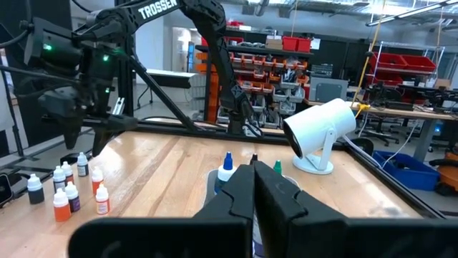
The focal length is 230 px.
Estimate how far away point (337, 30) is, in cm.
424.9
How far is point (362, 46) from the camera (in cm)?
370.8
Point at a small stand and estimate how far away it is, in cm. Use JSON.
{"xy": [315, 164], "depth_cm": 58.8}
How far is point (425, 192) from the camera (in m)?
2.240
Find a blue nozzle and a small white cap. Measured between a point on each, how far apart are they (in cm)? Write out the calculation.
Blue nozzle: at (227, 160), depth ≈ 33.3 cm
Small white cap: at (61, 200), depth ≈ 34.0 cm
Offset across the image ≈ 25.4 cm
Depth offset = 34.0 − 33.3 = 0.7 cm
Straight-line distance = √(offset across the image² + depth offset²) = √(25.4² + 0.7²) = 25.4 cm
